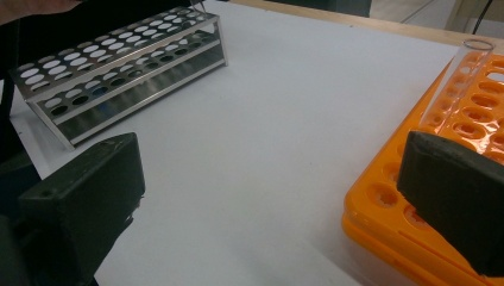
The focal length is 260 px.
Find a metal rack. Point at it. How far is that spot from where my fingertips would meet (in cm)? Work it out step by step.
Where the fingertips would meet: at (271, 162), depth ≈ 11.2 cm
Metal rack: at (84, 73), depth ≈ 27.1 cm
Forward = object depth − fingertip depth = 27.1 − 11.2 = 15.9 cm
Right of the fingertips ≈ -18.5 cm
Down from the fingertips ≈ -8.3 cm
Total distance = √(forward² + right² + down²) = √(15.9² + (-18.5)² + (-8.3)²) = 25.8 cm
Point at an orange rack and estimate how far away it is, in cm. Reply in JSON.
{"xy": [382, 223], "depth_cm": 14.6}
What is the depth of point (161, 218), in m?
0.218
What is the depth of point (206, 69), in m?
0.375
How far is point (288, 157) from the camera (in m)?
0.250
